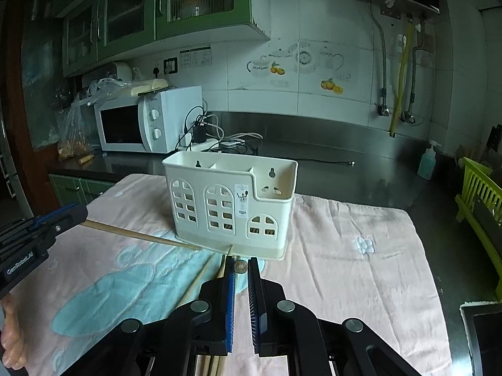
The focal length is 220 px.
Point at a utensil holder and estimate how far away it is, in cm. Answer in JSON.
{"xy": [229, 200], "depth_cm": 30.3}
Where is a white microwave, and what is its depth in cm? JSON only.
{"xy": [146, 122], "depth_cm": 74.6}
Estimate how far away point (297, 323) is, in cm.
6.8
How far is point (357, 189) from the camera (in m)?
0.574
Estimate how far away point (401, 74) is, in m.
0.616
